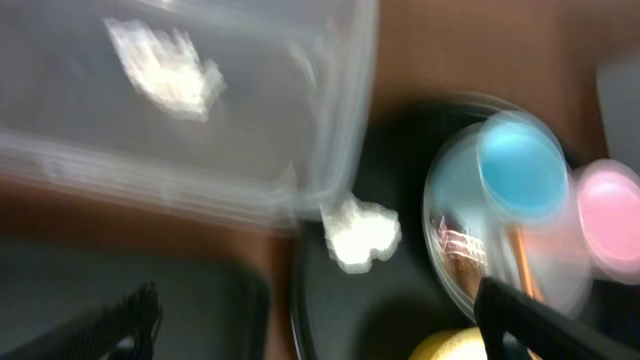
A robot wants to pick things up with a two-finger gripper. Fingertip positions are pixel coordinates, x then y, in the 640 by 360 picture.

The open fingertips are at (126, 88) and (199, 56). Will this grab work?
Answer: Yes

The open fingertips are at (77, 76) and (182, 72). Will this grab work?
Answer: No

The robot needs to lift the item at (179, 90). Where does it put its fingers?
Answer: [[125, 96], [209, 63]]

